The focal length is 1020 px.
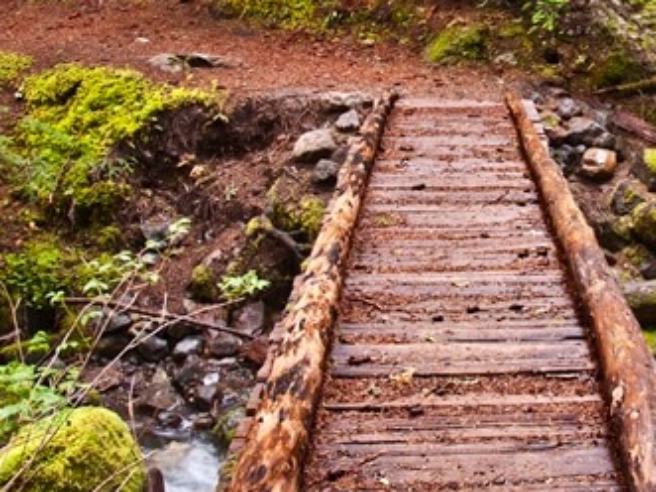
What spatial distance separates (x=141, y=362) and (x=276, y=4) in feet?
15.1

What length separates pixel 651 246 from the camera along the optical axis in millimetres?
8279

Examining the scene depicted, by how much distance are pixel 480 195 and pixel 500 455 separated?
3.09 meters

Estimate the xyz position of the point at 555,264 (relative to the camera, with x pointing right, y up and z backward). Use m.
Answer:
(1.28, -0.11, -5.65)

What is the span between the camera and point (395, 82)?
9.92m

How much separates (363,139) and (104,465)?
2798 millimetres

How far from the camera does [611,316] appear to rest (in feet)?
14.8

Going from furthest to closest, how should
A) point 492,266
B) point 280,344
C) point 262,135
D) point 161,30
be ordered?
point 161,30 > point 262,135 > point 492,266 > point 280,344

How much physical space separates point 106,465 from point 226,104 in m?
4.12

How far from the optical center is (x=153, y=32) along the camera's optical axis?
11177mm

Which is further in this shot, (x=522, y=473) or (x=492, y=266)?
(x=492, y=266)

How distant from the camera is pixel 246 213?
903 cm

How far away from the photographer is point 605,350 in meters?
4.36

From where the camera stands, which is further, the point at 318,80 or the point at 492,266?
the point at 318,80

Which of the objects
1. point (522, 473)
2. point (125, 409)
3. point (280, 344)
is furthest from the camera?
point (125, 409)

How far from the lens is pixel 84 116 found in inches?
381

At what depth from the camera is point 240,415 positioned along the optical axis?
24.4 feet

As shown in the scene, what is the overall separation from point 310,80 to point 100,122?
1.94 m

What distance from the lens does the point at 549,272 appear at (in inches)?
219

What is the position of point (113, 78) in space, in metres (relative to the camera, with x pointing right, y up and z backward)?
(-1.97, 1.59, -9.95)

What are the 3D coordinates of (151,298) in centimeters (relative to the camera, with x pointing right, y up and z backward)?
(-142, -42, -892)

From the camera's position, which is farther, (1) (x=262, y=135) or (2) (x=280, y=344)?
(1) (x=262, y=135)

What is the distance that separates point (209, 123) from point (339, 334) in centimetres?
490
